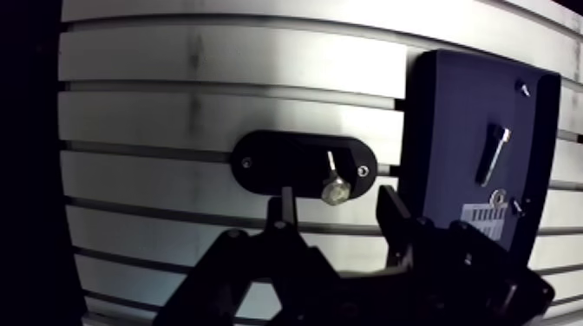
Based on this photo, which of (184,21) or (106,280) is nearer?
(184,21)

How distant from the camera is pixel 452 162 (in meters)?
0.23

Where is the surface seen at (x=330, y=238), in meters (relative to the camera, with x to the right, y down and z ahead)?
(0.040, 0.057, 0.255)

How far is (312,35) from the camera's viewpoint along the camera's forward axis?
0.712 ft

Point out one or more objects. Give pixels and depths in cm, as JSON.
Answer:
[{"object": "worktop", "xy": [173, 113], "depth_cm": 23.1}, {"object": "bolt", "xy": [336, 191], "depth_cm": 19.1}, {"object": "black oval plate", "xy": [278, 160], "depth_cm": 22.8}]

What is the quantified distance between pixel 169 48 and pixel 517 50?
279 mm

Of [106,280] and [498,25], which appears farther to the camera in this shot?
[106,280]

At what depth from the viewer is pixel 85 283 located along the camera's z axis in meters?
0.27

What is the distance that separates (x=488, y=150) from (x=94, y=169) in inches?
12.43

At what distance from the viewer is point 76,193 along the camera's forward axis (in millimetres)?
248

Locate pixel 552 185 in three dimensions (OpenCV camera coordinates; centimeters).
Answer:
(27.3, 1.9, 24.9)

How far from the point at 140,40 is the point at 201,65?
5.3 centimetres

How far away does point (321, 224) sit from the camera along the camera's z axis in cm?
25.8

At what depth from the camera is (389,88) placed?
0.23 metres

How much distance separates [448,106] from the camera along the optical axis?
222mm

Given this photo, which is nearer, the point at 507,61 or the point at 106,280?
the point at 507,61

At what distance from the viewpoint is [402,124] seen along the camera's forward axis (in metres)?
0.23

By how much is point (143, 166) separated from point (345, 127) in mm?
154
